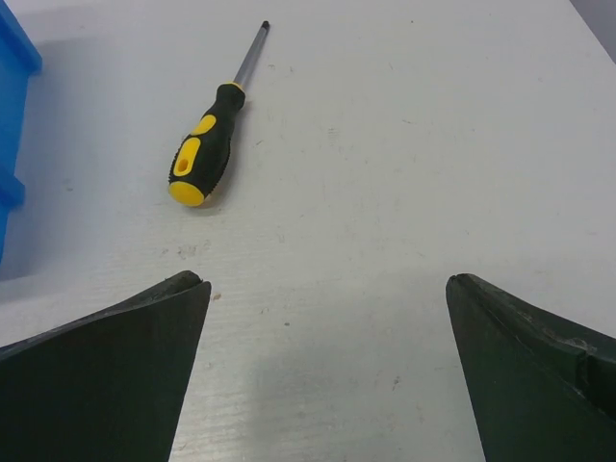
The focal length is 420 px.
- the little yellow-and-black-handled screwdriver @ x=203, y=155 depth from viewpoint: 25.1 centimetres
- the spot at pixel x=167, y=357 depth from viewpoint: 12.0 centimetres
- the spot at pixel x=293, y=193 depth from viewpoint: 26.7 centimetres
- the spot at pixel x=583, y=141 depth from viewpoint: 27.7 centimetres
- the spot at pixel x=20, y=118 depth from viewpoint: 31.2 centimetres
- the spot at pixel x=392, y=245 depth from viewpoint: 24.3 centimetres
